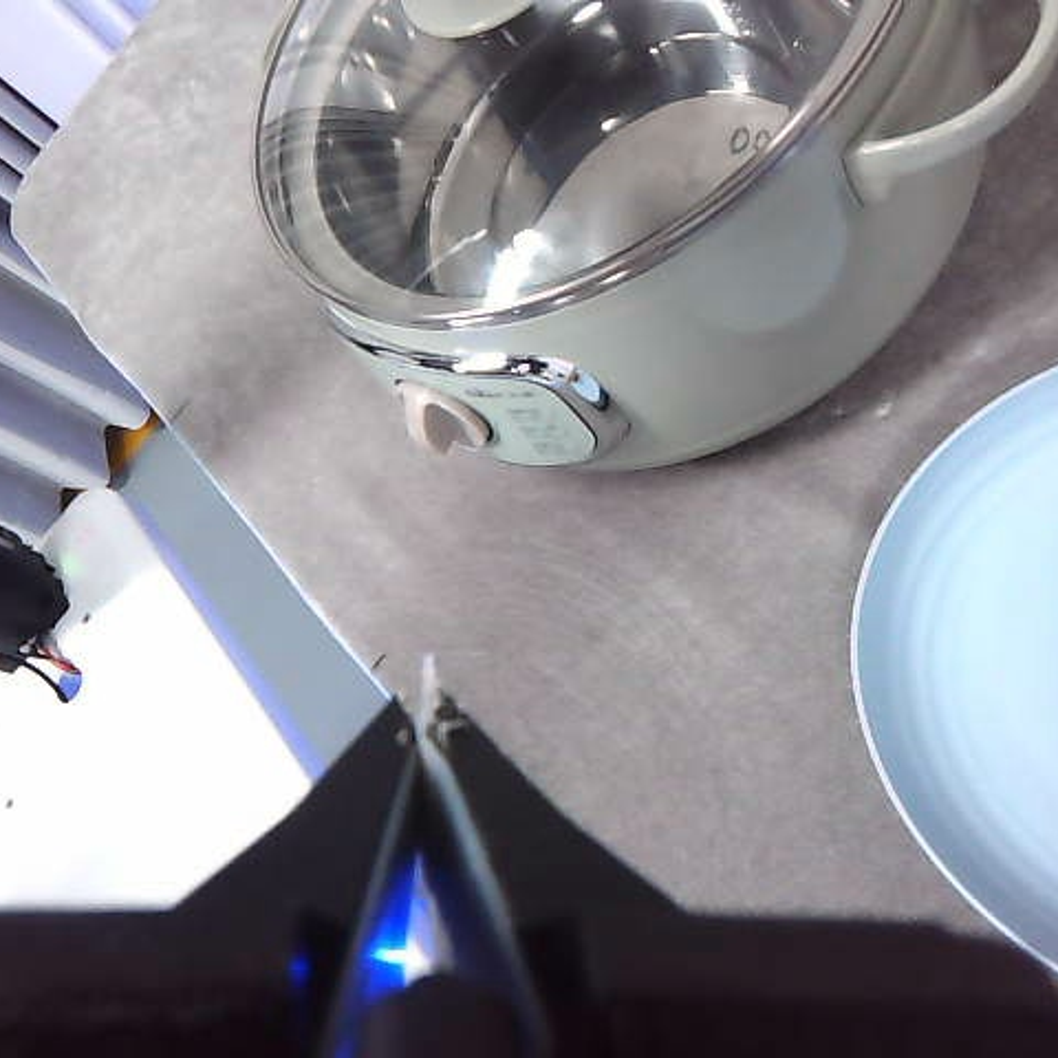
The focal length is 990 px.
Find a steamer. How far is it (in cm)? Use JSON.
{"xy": [671, 245], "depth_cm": 27.8}
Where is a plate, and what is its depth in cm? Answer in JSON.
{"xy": [1001, 664], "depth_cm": 31.2}
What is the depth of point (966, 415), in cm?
34.8
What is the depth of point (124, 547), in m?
0.66
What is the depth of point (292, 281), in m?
0.56
